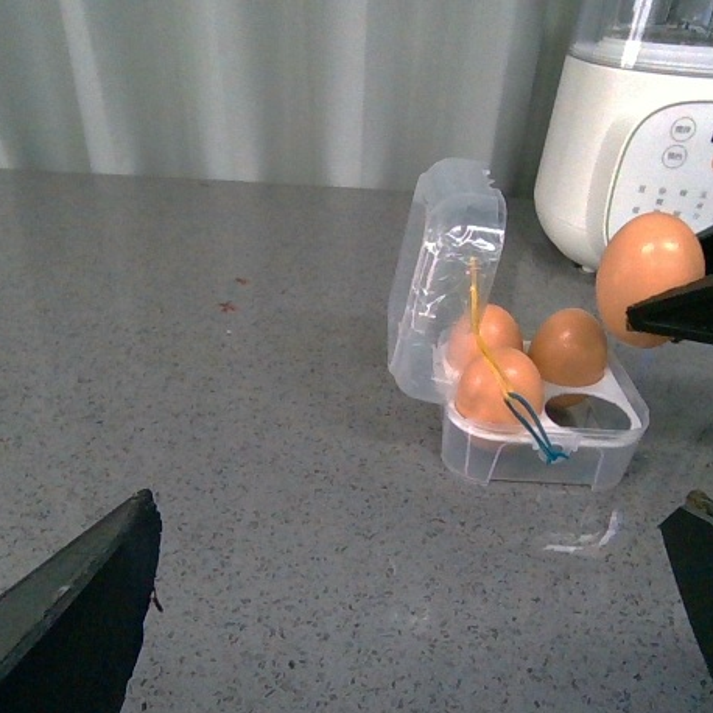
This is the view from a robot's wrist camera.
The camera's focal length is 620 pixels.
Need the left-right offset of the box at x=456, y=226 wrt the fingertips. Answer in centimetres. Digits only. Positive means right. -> 3.1
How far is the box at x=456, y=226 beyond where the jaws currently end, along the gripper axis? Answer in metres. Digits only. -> 0.167
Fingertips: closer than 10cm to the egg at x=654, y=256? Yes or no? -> no
